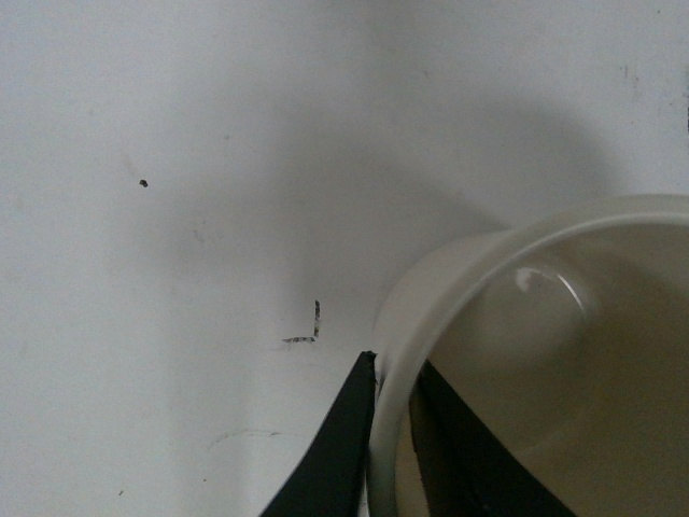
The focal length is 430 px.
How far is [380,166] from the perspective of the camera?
15.1 cm

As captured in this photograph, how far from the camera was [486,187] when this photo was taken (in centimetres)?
15.1

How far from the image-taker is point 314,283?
15.1cm

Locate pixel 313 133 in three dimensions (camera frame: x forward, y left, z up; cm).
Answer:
(15.1, 1.1, 4.6)

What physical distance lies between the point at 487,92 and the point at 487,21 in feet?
0.08

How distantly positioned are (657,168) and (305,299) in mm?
134

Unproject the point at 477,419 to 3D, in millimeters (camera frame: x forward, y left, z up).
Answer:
(76, -24, -28)

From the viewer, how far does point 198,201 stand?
0.496 feet

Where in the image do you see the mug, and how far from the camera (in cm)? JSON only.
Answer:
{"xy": [560, 324], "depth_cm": 14.8}

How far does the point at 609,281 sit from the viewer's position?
13.5 cm

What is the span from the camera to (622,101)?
0.15 meters

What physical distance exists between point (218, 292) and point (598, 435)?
0.446 feet

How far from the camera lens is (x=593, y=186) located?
15.1 centimetres

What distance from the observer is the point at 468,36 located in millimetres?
151

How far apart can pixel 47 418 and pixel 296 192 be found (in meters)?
0.12
